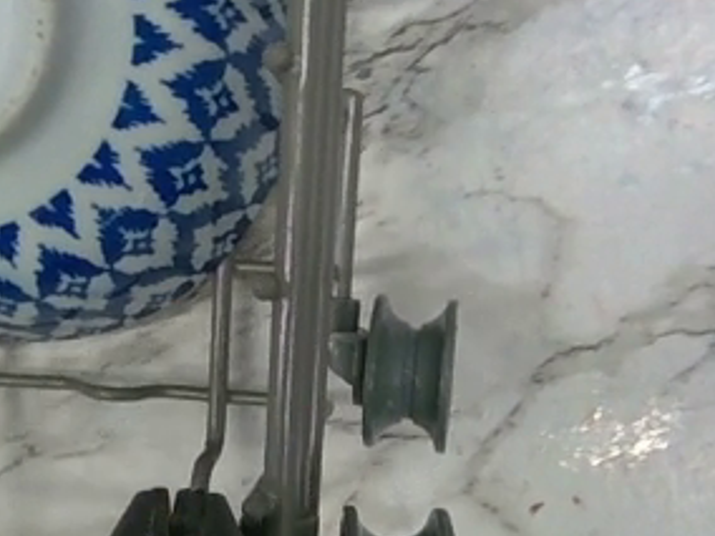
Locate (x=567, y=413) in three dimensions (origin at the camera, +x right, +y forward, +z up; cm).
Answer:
(4.6, 22.5, -3.3)

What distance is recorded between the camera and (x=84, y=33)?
0.165 m

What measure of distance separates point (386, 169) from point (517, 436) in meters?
0.067

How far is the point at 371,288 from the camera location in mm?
226

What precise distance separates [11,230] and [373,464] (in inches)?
3.97

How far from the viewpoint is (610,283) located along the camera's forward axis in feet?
0.734

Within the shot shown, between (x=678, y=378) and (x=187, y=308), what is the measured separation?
11.0 centimetres

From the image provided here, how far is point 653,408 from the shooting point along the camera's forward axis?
0.735 ft

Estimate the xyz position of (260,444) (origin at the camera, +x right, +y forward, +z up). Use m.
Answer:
(-0.023, 0.230, -0.042)

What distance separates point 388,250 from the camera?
226 mm

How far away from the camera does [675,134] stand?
0.222 meters

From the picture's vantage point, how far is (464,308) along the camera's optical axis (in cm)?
22.5

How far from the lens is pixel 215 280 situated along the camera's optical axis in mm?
226

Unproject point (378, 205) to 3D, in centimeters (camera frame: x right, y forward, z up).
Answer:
(0.4, 22.6, 1.4)

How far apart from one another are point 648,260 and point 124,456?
0.127 m

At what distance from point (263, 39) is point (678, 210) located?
0.098m

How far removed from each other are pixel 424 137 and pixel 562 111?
2.9 centimetres

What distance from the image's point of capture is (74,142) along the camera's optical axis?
169 millimetres
